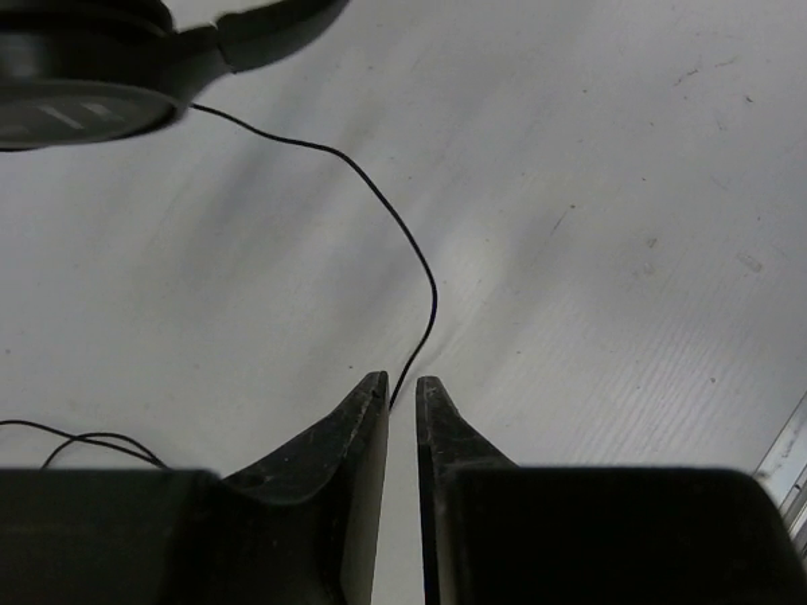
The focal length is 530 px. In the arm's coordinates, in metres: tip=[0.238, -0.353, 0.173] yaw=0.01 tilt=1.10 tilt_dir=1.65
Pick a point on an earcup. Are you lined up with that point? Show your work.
Earcup: at (81, 101)
Going straight down, the gripper lands at: (452, 413)
Gap right in the picture ≈ -0.077 m
Gap up in the picture ≈ 0.072 m
Picture right, in the arm's axes = (cos(yaw), sin(yaw)) = (cos(0.01), sin(0.01)) = (1.000, 0.010)
Picture up, in the arm's axes = (-sin(yaw), cos(yaw)) = (-0.010, 1.000)
Move = gap right · picture right + gap up · picture up = -0.077 · (1.000, 0.010) + 0.072 · (-0.010, 1.000) = (-0.078, 0.071) m
Goal = tip + move = (0.238, -0.353) + (-0.078, 0.071) = (0.160, -0.282) m
Distance to move = √((-0.078)² + 0.071²) = 0.105 m
Lined up (within 0.02 m)? 0.105 ≥ 0.02, so no
